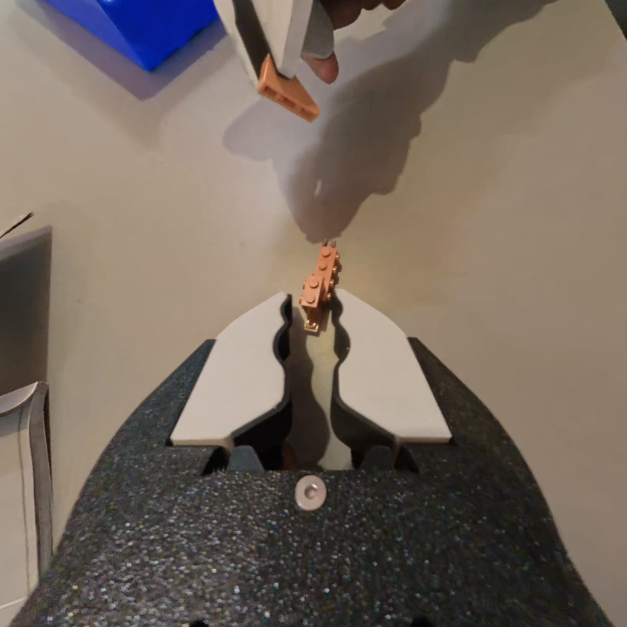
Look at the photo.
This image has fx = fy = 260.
Find the distance between point (602, 452) and the camera. Answer in a sentence. Answer: In camera coordinates, point (602, 452) has a depth of 0.117 m.
Could you estimate how much farther point (193, 70) is from the camera than point (403, 418)? Answer in a sentence. Answer: From the viewpoint, point (193, 70) is farther than point (403, 418) by approximately 0.159 m.
0.07 m — is point (557, 159) closer than that to the camera? Answer: no
I'd like to know the distance between point (315, 342) and point (193, 70). Answer in a sentence. Answer: The 3D distance between point (315, 342) and point (193, 70) comes to 0.261 m.
Would you say point (274, 170) is behind point (315, 342), depth-wise, from the camera's view? Answer: yes
Estimate the camera's range to point (587, 55). Answer in a sentence. Answer: The depth of point (587, 55) is 0.177 m.
